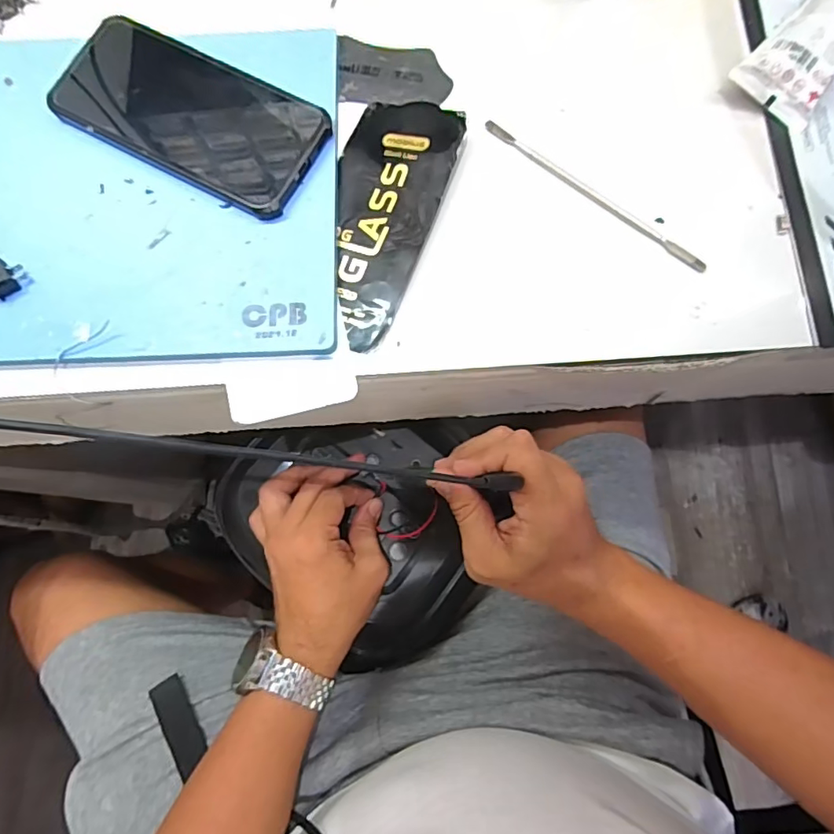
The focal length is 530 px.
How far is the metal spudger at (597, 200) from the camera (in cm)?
32.6
